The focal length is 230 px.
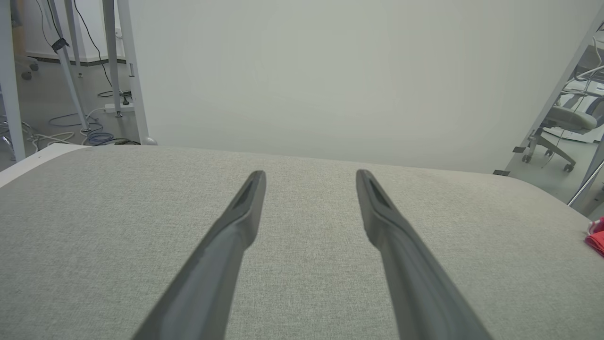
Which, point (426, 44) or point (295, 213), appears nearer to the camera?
point (295, 213)

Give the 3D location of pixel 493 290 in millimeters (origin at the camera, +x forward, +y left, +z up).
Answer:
(252, -219, -148)

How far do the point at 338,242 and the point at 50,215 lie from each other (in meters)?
0.348

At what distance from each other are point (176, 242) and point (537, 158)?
2949 mm

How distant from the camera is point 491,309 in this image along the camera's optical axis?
0.763ft

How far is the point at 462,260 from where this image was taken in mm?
283

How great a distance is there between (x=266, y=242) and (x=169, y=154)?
0.281 metres

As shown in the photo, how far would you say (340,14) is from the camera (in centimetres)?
55.2

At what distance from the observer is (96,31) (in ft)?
7.502

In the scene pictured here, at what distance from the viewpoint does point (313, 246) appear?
27.0cm

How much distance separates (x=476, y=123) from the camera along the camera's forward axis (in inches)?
27.43

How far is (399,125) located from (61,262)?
2.457 ft

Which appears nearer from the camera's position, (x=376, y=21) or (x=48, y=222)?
(x=48, y=222)

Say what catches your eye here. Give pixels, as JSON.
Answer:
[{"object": "office chair", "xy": [561, 122]}]

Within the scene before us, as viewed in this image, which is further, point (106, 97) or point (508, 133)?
point (106, 97)

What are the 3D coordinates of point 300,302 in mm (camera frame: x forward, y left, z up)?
(214, 2, -132)

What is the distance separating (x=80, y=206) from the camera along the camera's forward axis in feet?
0.909

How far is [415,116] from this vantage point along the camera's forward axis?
0.682 m
